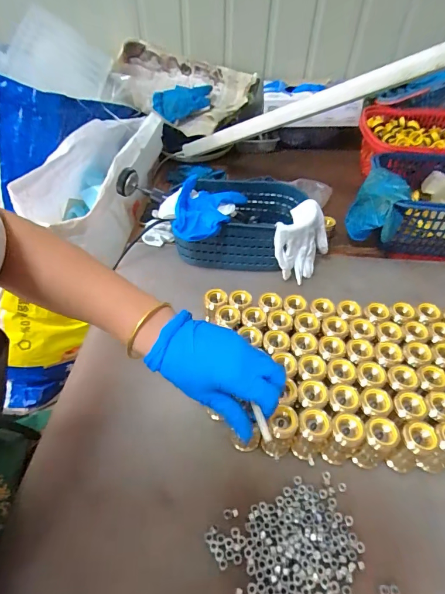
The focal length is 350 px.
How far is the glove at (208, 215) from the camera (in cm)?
53.6
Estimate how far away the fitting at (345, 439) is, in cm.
35.6
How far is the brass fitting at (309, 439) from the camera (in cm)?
35.6
